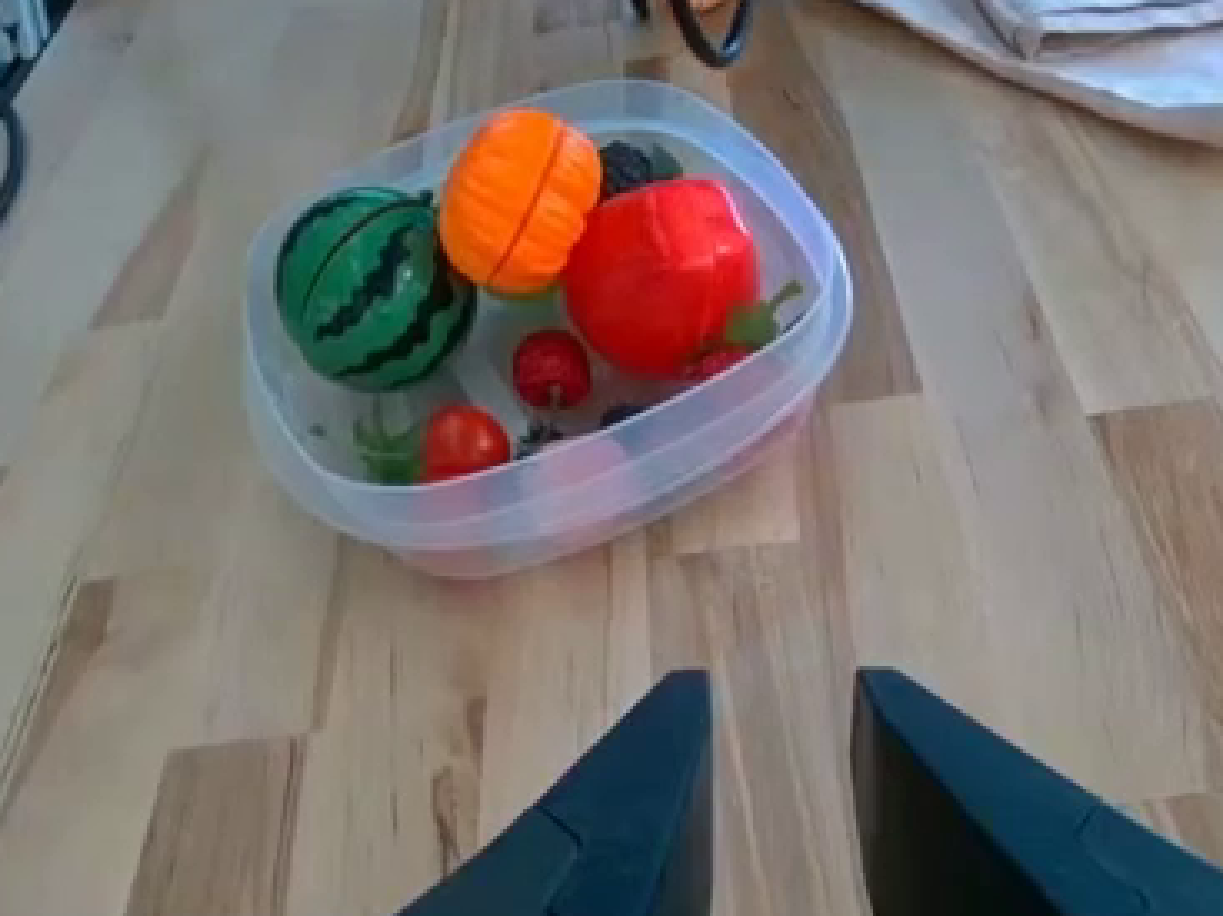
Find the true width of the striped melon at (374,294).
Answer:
48 millimeters
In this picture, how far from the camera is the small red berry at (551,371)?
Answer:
315 millimeters
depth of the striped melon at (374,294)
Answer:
300 millimeters
